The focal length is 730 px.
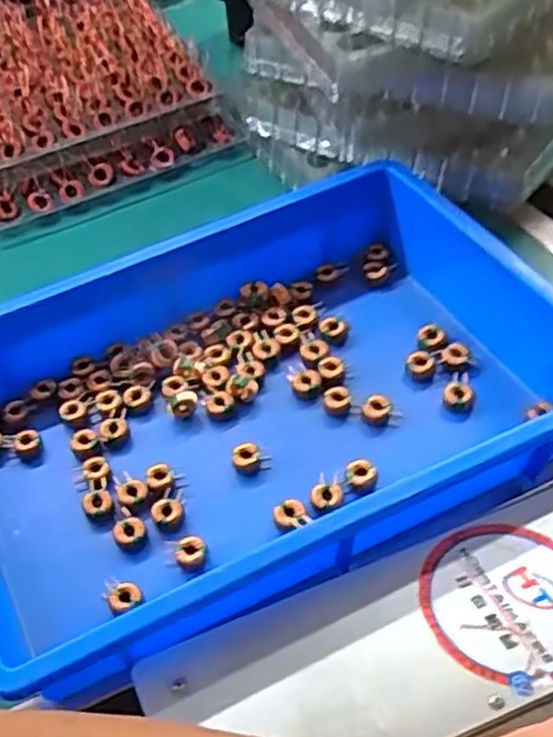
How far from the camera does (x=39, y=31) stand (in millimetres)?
874

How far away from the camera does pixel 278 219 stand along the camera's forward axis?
610mm

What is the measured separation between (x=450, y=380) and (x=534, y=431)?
4.67 inches

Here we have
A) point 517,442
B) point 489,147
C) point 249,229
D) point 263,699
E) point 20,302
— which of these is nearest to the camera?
point 263,699

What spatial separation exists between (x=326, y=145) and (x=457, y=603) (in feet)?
1.499

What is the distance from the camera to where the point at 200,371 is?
569 millimetres

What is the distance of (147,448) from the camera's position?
1.749 ft

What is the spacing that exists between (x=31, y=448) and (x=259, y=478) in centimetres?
17.3

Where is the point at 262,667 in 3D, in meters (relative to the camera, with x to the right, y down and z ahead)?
(-0.007, 0.167, 0.391)

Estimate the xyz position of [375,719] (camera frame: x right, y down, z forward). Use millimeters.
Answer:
(53, 186, 373)

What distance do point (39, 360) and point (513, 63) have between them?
455 millimetres

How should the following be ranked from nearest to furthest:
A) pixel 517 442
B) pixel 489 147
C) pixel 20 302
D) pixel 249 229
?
1. pixel 517 442
2. pixel 20 302
3. pixel 249 229
4. pixel 489 147

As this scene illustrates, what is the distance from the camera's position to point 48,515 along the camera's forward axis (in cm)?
50.0

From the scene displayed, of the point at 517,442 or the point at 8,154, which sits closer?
the point at 517,442

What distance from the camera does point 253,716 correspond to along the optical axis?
1.220 feet

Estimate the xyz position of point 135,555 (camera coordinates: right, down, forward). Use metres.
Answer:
(-0.095, 0.127, 0.476)

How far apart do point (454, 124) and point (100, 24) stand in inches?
17.53

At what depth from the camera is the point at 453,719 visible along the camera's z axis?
0.373 meters

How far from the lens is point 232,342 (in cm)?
59.4

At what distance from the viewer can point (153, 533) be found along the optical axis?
483mm

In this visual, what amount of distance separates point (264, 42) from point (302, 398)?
1.157 feet

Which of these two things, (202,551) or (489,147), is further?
(489,147)

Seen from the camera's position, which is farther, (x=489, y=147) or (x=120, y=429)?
(x=489, y=147)
